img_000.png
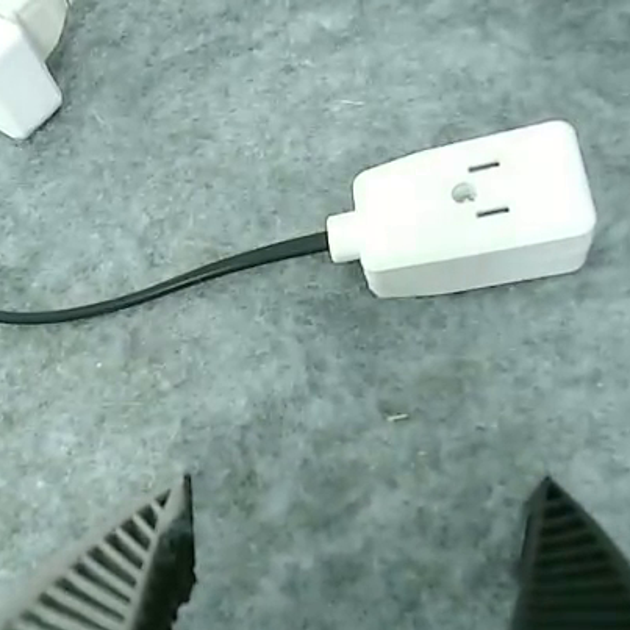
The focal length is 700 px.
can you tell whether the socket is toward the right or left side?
right

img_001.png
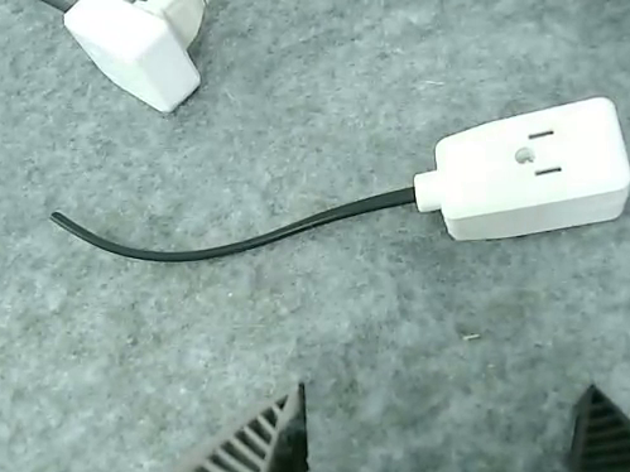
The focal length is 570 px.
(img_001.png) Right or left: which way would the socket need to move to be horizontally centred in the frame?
left

